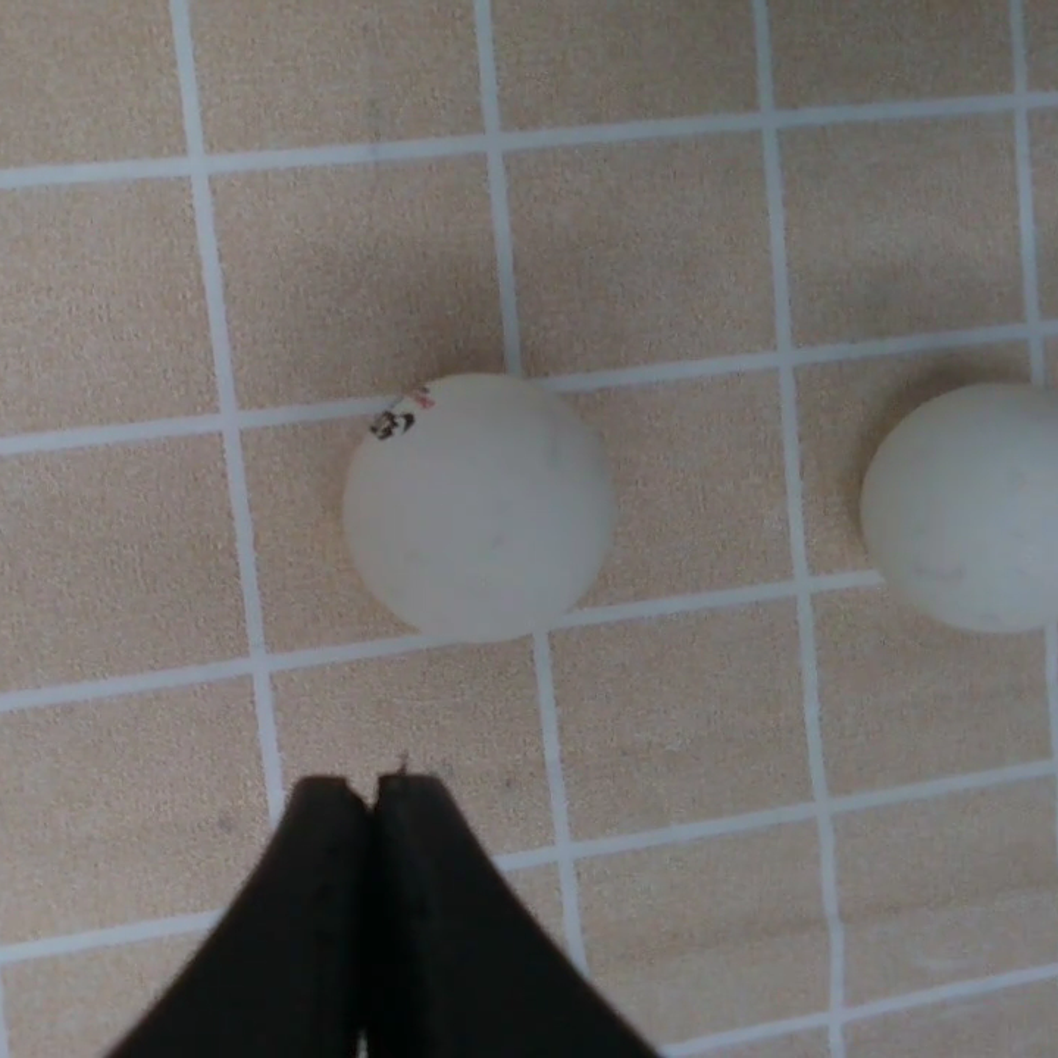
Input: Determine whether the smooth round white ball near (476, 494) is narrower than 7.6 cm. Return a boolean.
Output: True
